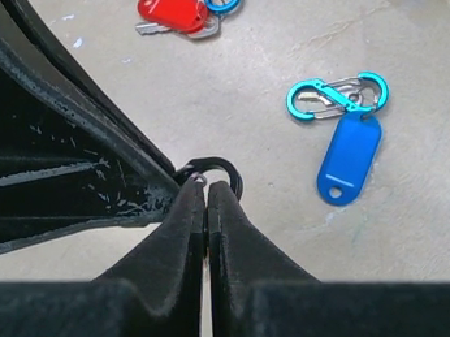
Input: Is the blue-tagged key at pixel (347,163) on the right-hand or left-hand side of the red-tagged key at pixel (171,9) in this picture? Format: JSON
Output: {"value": "right"}
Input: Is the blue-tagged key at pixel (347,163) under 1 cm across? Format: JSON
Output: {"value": false}
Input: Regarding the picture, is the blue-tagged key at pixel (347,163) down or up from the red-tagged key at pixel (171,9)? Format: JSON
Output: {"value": "down"}
